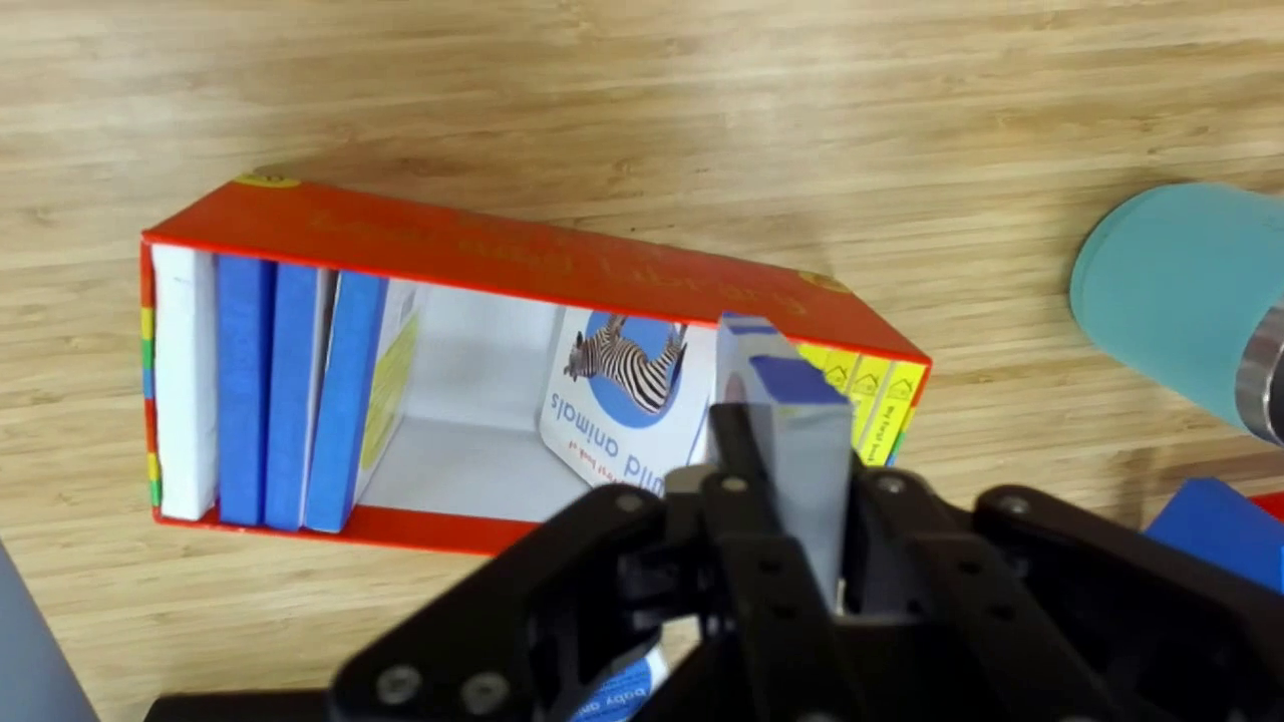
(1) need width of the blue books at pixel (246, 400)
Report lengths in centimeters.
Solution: About 1.6cm, judging by the image.
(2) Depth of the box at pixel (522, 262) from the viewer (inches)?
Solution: 10.3in, roughly.
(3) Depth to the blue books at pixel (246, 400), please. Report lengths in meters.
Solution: The camera is 0.245m from the blue books at pixel (246, 400).
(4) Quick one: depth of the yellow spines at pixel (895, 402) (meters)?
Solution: Its depth is about 0.273m.
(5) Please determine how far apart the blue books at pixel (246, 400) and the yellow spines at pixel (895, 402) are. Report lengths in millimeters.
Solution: Around 227mm.
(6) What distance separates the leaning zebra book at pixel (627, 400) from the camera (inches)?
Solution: Looks like 12.2in.
